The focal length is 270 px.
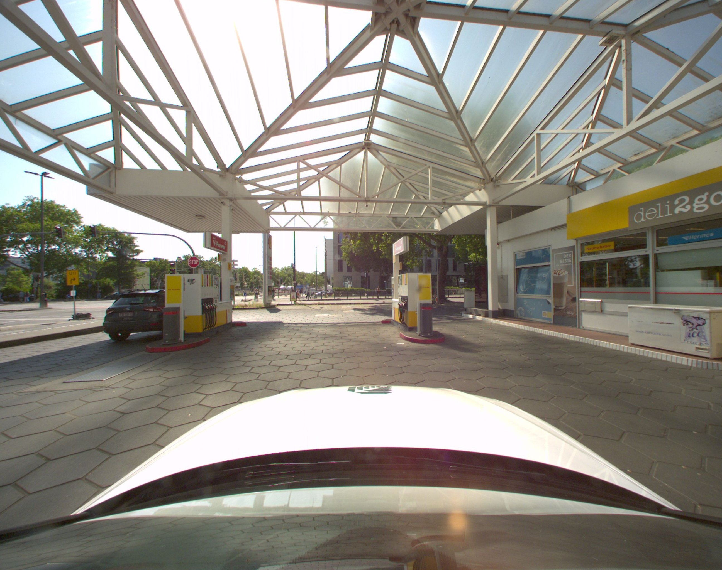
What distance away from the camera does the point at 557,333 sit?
7.95 meters

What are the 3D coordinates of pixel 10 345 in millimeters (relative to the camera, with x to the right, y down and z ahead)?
(-10414, 1801, 7906)

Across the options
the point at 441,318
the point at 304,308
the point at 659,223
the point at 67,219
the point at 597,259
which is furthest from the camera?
the point at 67,219

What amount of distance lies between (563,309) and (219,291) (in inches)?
466

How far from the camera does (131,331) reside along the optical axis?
7808 mm

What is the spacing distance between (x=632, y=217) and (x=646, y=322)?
261cm

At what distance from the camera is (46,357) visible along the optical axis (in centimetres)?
645

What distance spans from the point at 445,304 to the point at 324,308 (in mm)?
10270

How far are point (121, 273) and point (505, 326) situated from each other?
2863 inches

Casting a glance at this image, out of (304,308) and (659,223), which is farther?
(304,308)

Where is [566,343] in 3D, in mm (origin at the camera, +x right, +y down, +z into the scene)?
(5049, 1505, 6801)

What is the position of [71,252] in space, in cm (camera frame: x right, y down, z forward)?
(-5486, -568, 5028)

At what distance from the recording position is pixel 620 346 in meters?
6.21

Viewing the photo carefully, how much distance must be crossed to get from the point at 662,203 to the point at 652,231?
2111 mm

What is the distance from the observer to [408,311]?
8604 mm

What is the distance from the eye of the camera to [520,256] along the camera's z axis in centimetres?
1122

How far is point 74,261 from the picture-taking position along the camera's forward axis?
51120mm

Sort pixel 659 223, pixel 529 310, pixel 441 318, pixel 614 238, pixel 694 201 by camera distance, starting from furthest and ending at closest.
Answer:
1. pixel 441 318
2. pixel 529 310
3. pixel 614 238
4. pixel 659 223
5. pixel 694 201

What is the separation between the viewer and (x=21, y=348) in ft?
24.9

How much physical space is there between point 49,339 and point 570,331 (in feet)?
54.7

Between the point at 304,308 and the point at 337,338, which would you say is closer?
the point at 337,338

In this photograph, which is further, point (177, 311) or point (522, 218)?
point (522, 218)

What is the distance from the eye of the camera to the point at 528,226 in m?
10.5
